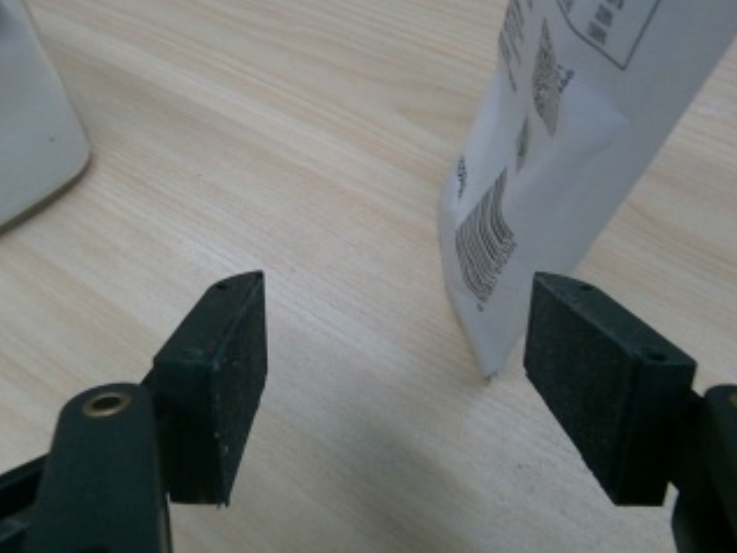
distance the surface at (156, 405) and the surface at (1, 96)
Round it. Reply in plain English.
The direct distance between the surface at (156, 405) and the surface at (1, 96) works out to 0.12 m.
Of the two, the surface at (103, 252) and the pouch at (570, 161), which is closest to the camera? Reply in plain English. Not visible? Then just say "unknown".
Between the surface at (103, 252) and the pouch at (570, 161), the one that comes first in depth is the pouch at (570, 161).
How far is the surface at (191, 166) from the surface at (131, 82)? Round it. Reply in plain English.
From the surface at (191, 166) to the surface at (131, 82) it is 0.06 m.
